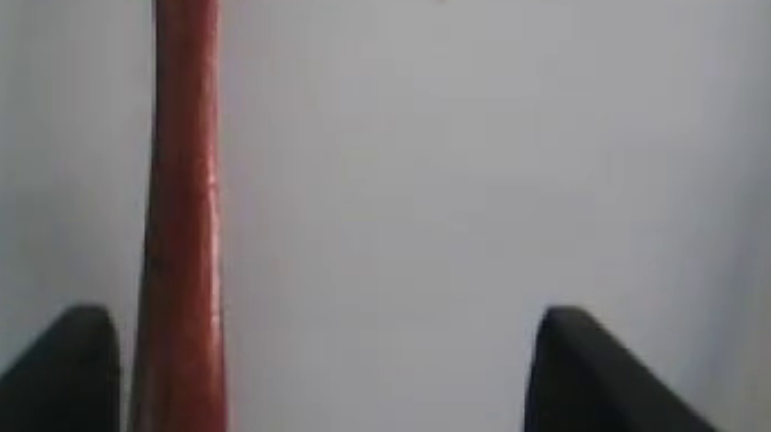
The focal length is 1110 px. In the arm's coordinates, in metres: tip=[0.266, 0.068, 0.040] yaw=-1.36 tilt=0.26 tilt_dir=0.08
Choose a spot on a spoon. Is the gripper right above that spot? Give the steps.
Spoon: pixel (186, 175)
Spot straight below the gripper: (317, 278)
Error right in the image ≈ -0.019 m
Error up in the image ≈ 0.018 m
Image right, in the arm's axes = (cos(yaw), sin(yaw)) = (cos(-1.36), sin(-1.36)) = (0.209, -0.978)
Image up, in the arm's axes = (-sin(yaw), cos(yaw)) = (0.978, 0.209)
Move = error right * image right + error up * image up = -0.019 * (0.209, -0.978) + 0.018 * (0.978, 0.209) = (0.014, 0.022) m
Goal = tip + move = (0.266, 0.068) + (0.014, 0.022) = (0.280, 0.090) m
Length of the move = sqrt(0.014^2 + 0.022^2) = 0.026 m
Lined up (within 0.02 m)? 0.026 >= 0.02, so no
